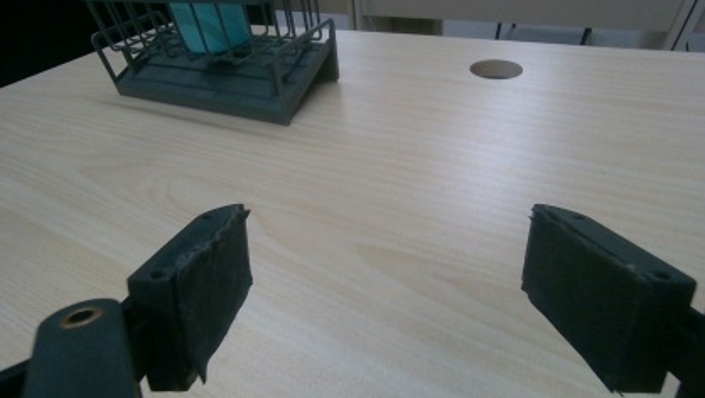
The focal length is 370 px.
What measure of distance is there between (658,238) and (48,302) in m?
0.327

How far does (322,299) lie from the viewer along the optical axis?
183mm

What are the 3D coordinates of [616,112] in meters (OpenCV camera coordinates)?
(0.207, -0.068, 0.286)

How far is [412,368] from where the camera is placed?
15.4cm

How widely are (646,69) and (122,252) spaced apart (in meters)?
0.451

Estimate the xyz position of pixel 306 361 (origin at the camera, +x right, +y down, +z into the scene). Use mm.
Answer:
(-20, 71, 160)

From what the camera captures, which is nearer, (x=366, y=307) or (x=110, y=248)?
(x=366, y=307)

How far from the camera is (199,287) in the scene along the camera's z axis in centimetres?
7.1

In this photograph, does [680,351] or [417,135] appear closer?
[680,351]

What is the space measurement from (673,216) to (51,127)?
507 mm

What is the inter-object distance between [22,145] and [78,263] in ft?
0.667

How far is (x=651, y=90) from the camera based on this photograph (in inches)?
12.05

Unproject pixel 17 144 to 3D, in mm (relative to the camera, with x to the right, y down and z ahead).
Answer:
(-310, -51, 337)

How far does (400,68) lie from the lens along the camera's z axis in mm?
384

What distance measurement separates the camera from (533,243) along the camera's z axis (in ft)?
0.293

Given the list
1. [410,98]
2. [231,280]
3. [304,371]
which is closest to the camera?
[231,280]

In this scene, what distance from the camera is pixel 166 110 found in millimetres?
362

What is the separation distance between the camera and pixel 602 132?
0.267 m

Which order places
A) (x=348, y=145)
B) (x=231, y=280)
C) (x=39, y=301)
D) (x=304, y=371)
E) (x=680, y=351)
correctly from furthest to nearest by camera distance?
(x=348, y=145), (x=39, y=301), (x=304, y=371), (x=231, y=280), (x=680, y=351)

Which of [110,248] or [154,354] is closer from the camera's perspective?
[154,354]

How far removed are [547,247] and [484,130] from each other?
0.704 ft

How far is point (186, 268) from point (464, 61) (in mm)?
383

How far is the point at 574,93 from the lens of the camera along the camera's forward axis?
31.3 centimetres
